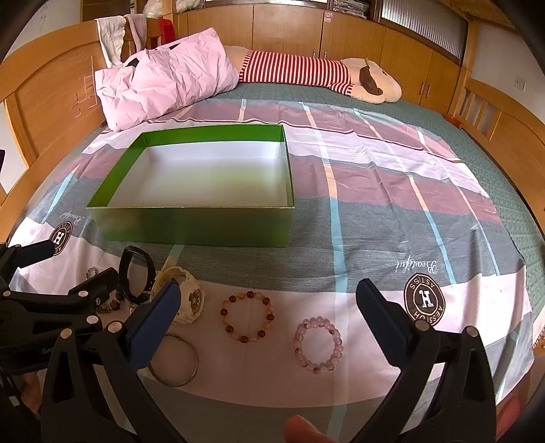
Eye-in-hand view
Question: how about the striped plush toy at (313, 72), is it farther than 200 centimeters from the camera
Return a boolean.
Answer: false

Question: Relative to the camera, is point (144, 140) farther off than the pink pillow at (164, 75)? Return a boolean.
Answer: false

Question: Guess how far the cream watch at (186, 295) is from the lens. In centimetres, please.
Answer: 19.1 centimeters

